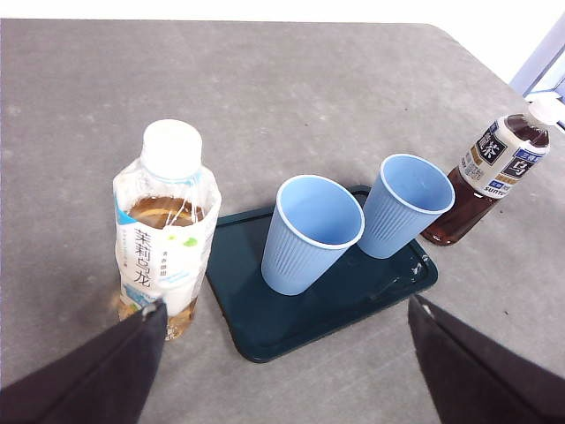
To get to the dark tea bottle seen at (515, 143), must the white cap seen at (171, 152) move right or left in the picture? Right
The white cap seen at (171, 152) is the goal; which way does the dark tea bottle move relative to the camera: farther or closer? Closer
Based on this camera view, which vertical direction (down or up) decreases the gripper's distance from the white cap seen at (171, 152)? Up
